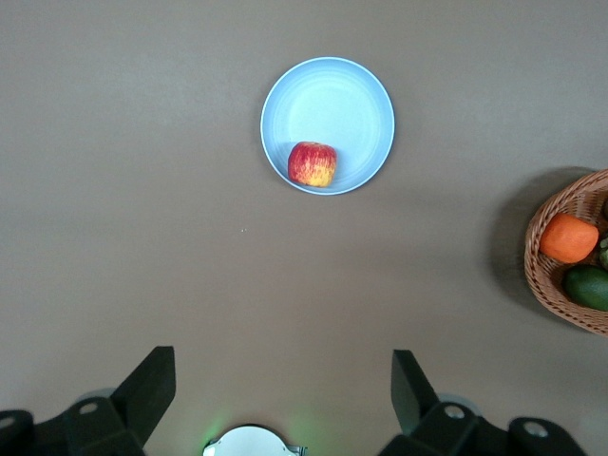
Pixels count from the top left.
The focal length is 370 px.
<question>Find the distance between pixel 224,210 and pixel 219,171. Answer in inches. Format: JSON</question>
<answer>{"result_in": 2.5}</answer>
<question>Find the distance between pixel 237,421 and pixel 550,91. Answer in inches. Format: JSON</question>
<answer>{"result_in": 30.9}</answer>
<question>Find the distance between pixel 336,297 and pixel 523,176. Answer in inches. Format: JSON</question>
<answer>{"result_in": 14.3}</answer>
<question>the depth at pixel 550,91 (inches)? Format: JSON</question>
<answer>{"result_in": 21.7}</answer>
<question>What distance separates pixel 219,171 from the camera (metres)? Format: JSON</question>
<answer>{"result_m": 0.593}</answer>
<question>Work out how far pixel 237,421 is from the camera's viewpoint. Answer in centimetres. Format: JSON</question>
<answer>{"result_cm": 71.1}</answer>
